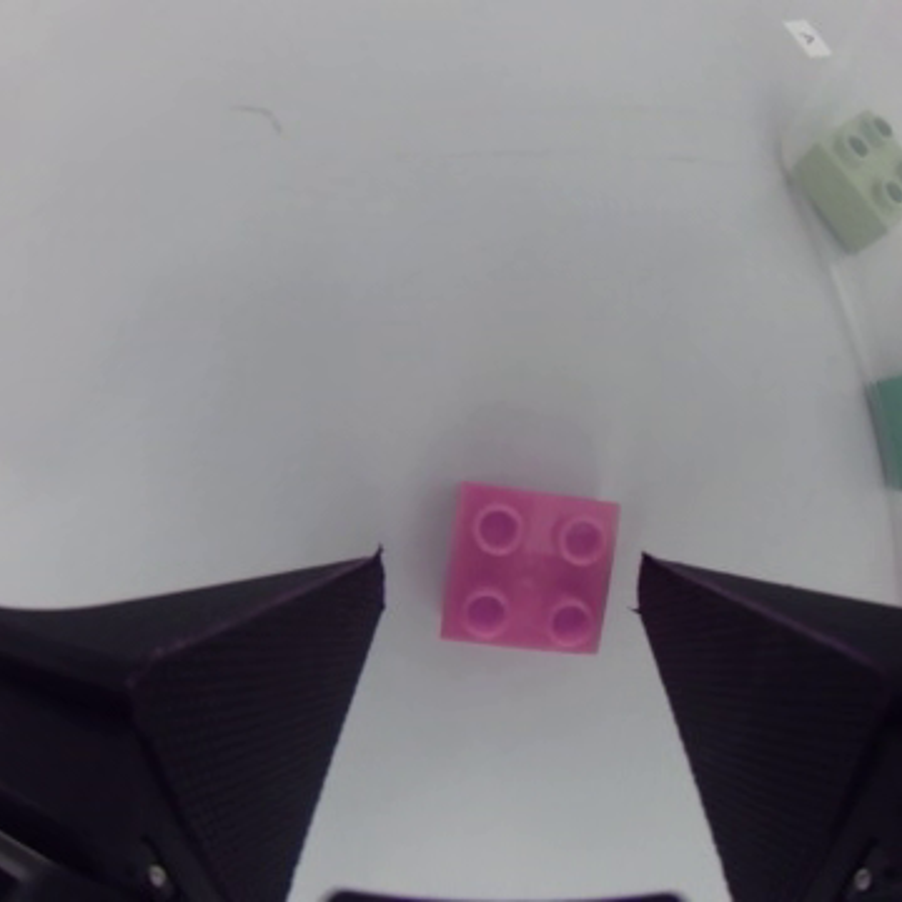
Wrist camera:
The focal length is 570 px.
the pink brick near <532, 539> - width (metres): 0.03
depth of the light green brick near <860, 179> (metres): 0.13
the pink brick near <532, 539> depth estimate (metres): 0.11
the pink brick near <532, 539> to the light green brick near <860, 179> straight line (metres): 0.13
